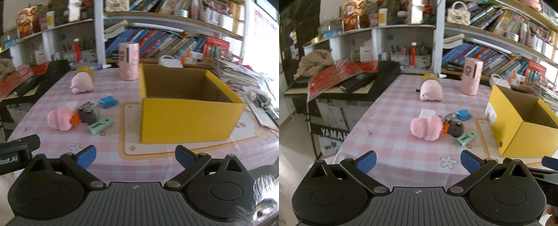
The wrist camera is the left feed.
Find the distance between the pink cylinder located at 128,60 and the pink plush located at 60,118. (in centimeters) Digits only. 35.1
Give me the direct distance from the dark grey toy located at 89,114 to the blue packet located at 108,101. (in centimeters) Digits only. 9.3
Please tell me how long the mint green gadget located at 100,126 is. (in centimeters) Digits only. 6.4
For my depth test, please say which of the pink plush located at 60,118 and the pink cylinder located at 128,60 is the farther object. pink cylinder
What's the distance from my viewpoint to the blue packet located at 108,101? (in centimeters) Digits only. 38.8
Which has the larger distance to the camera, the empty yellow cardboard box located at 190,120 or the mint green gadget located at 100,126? mint green gadget
